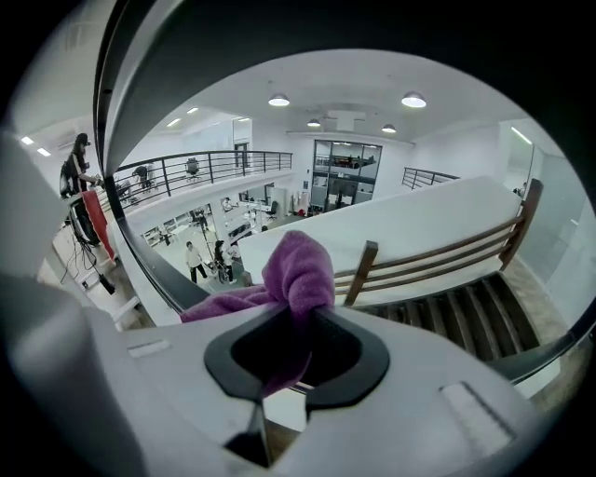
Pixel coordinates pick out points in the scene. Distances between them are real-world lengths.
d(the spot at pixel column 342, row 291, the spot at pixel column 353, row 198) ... 247 inches
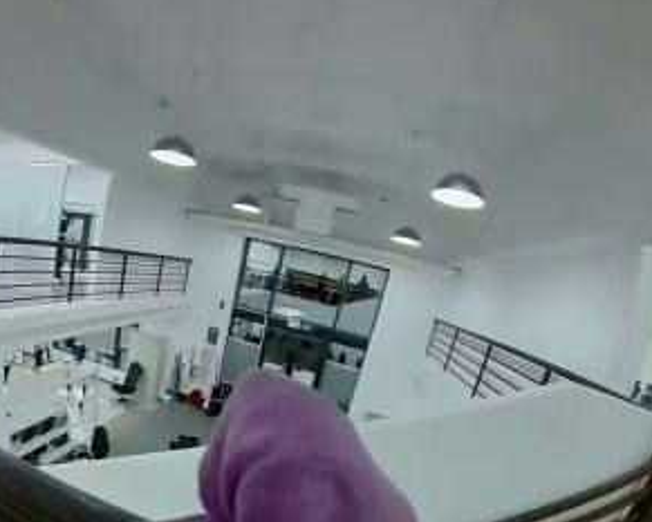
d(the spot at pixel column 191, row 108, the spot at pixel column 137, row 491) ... 194 inches
